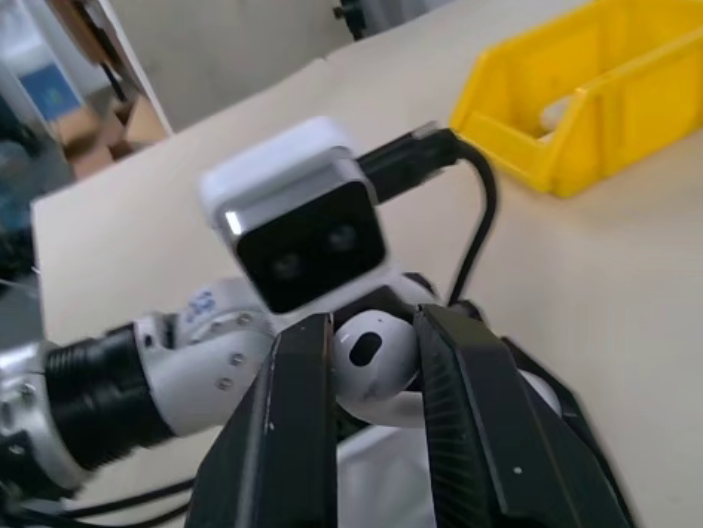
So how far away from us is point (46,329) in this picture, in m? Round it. 0.46
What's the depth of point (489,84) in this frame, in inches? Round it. 18
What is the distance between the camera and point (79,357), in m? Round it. 0.23
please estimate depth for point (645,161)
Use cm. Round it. 40
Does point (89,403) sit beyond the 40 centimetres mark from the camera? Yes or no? no
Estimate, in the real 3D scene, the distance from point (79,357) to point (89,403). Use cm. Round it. 2
